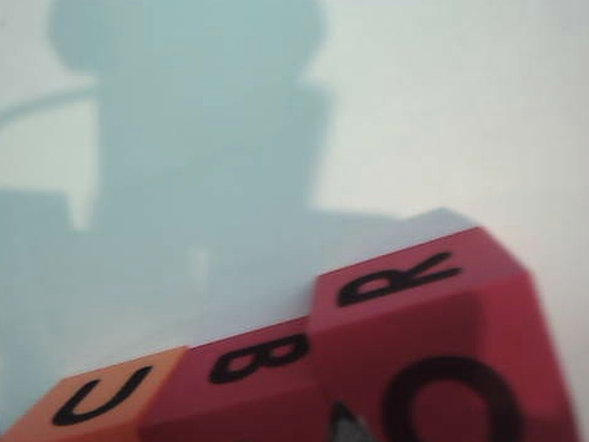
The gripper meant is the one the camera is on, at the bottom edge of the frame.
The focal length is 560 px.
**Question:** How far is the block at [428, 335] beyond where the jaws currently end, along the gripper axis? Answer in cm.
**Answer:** about 3.2 centimetres

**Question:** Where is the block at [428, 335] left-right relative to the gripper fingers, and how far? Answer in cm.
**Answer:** 5.7 centimetres right

